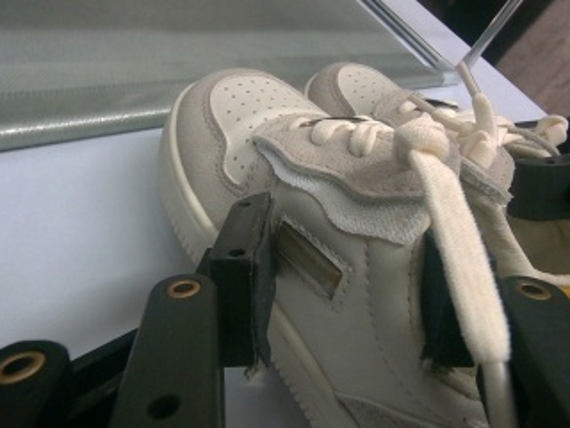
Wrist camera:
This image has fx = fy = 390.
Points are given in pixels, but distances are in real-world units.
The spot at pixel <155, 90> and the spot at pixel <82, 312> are 5 in apart.
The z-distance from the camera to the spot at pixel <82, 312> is 5 in.
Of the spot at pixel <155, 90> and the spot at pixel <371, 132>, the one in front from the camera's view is the spot at pixel <371, 132>.
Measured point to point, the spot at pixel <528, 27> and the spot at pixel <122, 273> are 52 in apart.
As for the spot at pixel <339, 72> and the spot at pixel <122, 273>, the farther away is the spot at pixel <339, 72>.
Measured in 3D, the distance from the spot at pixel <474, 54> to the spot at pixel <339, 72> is 8 in.
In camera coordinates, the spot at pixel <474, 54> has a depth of 13 in.
